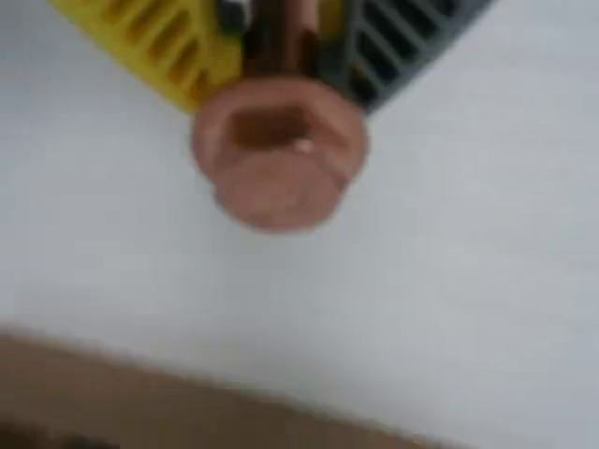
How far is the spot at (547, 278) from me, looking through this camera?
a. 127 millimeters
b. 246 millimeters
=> b. 246 millimeters
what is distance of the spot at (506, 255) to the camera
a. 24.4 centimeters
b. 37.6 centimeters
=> a. 24.4 centimeters
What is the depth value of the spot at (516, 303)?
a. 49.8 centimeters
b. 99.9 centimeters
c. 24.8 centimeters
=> c. 24.8 centimeters
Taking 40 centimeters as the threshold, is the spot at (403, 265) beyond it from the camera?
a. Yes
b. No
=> b. No
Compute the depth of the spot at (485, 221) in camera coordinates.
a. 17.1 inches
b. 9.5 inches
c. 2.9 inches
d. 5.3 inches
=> b. 9.5 inches
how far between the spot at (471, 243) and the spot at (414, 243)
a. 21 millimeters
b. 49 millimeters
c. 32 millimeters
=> c. 32 millimeters
